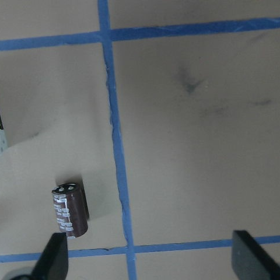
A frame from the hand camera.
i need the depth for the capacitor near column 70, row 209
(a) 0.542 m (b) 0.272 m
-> b
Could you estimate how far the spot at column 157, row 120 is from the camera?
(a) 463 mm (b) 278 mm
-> b
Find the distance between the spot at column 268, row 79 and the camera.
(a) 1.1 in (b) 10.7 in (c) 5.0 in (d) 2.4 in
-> b
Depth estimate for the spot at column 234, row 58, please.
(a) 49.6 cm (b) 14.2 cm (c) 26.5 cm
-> c
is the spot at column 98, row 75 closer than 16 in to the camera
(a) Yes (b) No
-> a
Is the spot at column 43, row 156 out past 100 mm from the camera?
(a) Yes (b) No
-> a
